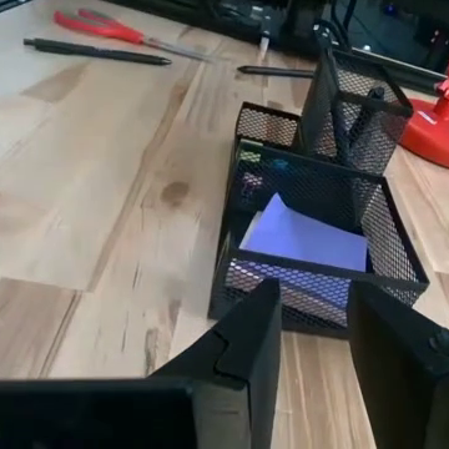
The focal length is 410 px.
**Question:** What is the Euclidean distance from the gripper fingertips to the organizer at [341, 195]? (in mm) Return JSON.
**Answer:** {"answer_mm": 188}

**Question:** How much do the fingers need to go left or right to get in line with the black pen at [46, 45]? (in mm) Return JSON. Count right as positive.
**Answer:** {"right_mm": -250}

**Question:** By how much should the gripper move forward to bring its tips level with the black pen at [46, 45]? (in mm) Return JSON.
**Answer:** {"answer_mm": 352}

